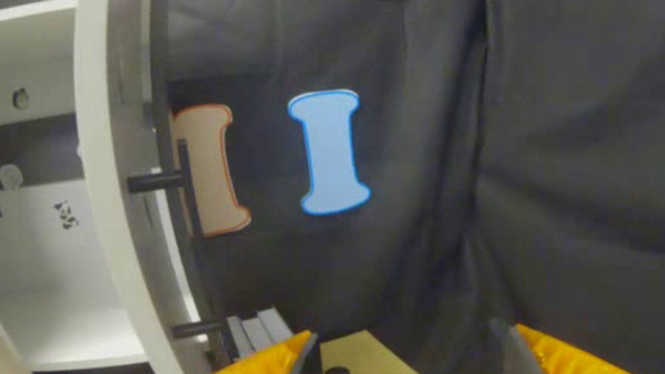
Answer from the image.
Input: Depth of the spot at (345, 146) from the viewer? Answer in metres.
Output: 1.062 m
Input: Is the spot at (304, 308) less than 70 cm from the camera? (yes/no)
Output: no
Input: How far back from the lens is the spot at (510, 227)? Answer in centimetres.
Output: 102.3 cm
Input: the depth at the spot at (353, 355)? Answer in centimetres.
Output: 104.2 cm
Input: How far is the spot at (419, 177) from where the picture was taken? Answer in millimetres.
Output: 1101 mm
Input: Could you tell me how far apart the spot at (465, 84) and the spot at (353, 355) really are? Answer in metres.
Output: 0.910 m
